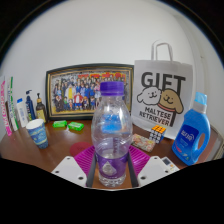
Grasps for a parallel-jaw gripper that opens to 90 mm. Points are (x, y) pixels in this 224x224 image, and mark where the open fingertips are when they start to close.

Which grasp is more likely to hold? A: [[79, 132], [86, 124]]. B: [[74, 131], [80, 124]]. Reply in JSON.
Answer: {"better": "B", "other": "slips"}

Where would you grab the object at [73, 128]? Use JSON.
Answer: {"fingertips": [[76, 132], [85, 124]]}

